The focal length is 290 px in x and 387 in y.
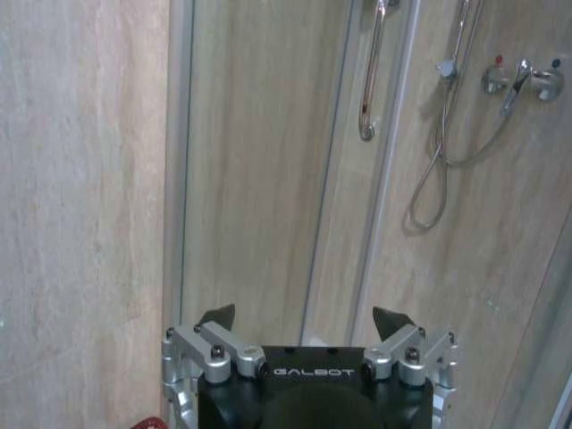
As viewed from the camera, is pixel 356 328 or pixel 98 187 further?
pixel 98 187

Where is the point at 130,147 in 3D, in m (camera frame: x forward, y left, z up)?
(0.593, 0.323, 0.108)

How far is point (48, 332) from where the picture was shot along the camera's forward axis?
559mm

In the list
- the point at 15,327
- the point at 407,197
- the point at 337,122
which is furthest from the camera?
the point at 407,197

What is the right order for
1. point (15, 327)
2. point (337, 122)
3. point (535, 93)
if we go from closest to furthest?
point (337, 122)
point (15, 327)
point (535, 93)

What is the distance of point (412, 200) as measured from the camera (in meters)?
1.155

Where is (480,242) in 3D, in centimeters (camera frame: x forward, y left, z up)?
(104.0, -68.0, -6.4)

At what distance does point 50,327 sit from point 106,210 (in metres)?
0.193

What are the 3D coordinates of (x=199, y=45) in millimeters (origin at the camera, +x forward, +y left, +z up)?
(597, 183, 266)

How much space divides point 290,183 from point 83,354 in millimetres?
525

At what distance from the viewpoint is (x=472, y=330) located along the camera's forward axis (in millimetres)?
1085

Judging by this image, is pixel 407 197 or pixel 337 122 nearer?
pixel 337 122

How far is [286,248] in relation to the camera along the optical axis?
52.4cm

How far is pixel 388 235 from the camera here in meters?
1.226

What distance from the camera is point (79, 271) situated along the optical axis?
57.6 cm

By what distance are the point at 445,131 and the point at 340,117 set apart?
0.812 metres

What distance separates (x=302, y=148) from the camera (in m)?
0.487

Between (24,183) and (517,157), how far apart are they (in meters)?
1.273

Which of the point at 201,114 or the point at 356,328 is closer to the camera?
the point at 356,328

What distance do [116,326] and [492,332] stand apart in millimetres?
1187

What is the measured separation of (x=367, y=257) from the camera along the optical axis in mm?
462

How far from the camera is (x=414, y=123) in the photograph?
3.702 ft

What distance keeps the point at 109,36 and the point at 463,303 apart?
4.022 feet
